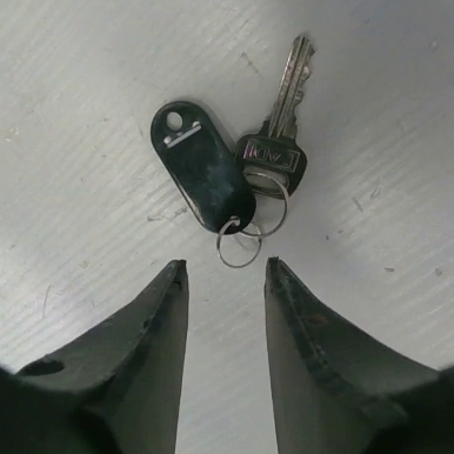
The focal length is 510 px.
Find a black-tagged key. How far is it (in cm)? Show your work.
Position in the image: (189, 146)
Edges: (165, 105), (240, 230)
Apparent size = sqrt((240 - 165)^2 + (230 - 105)^2) = 146 px
Actual size: about 4.9 cm
Depth = focal length * actual size / apparent size = 510 * 4.9 / 146 = 17.1 cm
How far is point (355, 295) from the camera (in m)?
0.18
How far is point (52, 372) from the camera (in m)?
0.07
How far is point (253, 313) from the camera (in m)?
0.19
